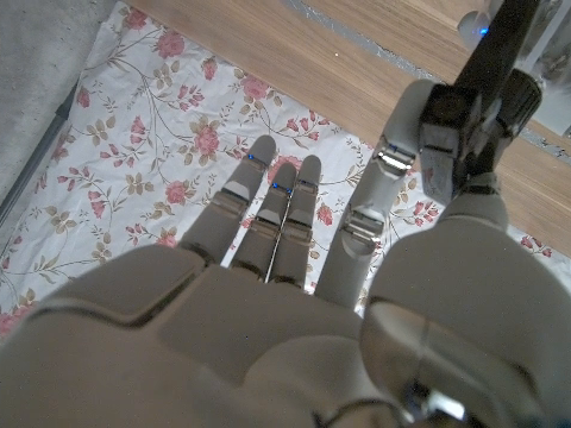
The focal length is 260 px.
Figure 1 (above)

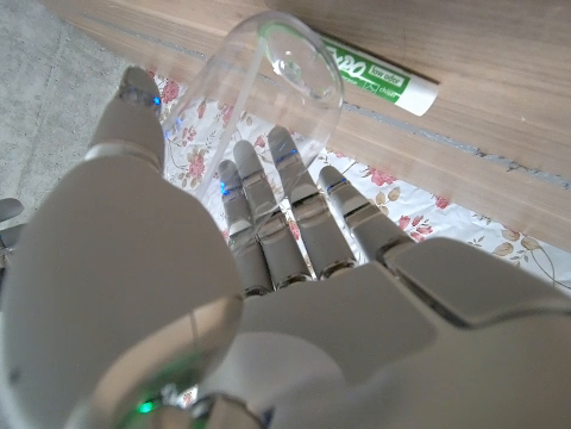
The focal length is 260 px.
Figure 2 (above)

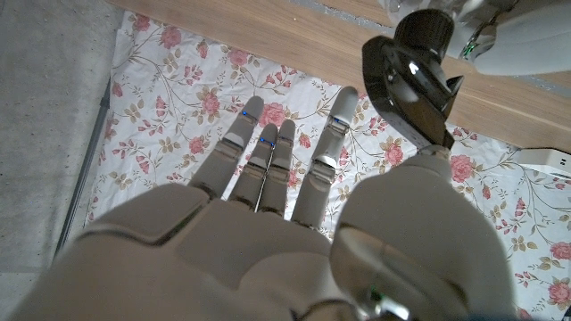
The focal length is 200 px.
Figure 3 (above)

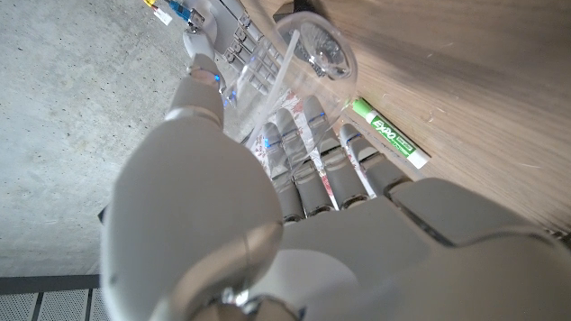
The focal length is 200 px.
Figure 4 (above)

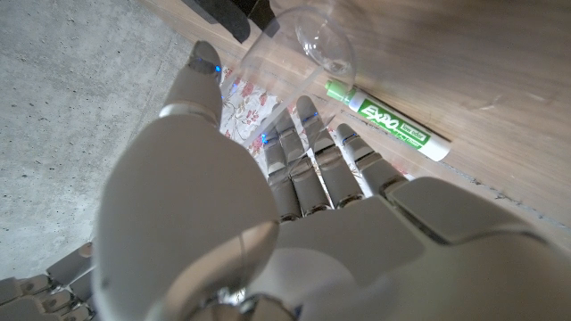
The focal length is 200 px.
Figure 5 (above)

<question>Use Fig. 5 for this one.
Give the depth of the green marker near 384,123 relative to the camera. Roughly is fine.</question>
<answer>Estimated at 182 millimeters.</answer>
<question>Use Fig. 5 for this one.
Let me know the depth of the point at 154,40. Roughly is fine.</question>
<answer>I'd say 651 millimeters.</answer>
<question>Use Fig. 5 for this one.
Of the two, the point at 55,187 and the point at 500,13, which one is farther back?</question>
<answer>the point at 55,187</answer>
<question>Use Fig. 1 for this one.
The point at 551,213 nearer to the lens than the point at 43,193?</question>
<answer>Yes</answer>
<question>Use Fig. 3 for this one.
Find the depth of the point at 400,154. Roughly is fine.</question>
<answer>Roughly 610 millimeters.</answer>
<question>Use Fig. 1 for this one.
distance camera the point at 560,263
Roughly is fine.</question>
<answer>It's 541 millimeters away.</answer>
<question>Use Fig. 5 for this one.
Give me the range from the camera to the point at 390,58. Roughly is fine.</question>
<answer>Looks like 119 millimeters.</answer>
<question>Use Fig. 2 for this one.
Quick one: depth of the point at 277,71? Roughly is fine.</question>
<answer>Around 126 millimeters.</answer>
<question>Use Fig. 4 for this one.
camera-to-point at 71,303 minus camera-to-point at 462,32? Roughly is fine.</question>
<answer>943 millimeters.</answer>
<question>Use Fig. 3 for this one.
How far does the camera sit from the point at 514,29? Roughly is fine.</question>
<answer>122 millimeters, roughly.</answer>
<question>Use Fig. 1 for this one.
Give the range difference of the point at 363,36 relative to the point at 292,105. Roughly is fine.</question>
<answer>Looks like -286 millimeters.</answer>
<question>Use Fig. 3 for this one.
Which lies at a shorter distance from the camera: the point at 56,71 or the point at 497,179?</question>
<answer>It's the point at 56,71.</answer>
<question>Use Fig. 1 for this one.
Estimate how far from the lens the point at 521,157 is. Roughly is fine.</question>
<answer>Roughly 340 millimeters.</answer>
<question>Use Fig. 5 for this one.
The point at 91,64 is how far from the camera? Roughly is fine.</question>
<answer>The depth is 579 millimeters.</answer>
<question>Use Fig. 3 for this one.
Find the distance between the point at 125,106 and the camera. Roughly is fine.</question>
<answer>Roughly 594 millimeters from the viewpoint.</answer>
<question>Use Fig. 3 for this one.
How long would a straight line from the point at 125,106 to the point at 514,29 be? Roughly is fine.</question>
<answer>The distance is about 789 millimeters.</answer>
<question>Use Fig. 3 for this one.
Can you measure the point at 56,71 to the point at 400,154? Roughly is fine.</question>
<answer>About 958 millimeters, straight-line.</answer>
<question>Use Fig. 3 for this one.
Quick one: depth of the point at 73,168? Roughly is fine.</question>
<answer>The point at 73,168 sits about 626 millimeters away.</answer>
